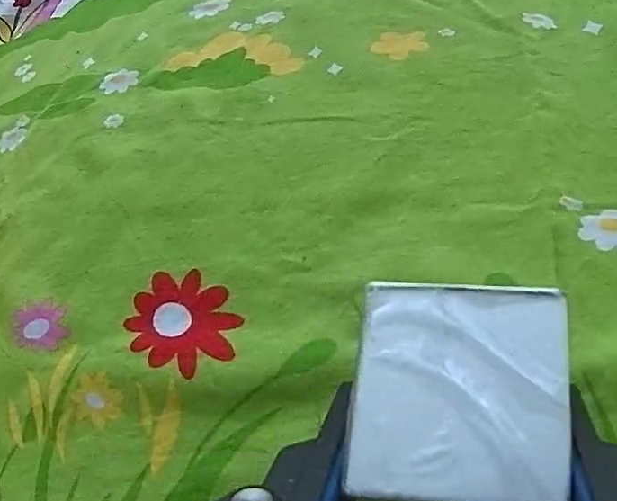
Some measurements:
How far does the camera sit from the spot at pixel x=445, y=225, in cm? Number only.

15.1

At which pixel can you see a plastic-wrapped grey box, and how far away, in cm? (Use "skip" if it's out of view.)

x=462, y=396, 9.3 centimetres

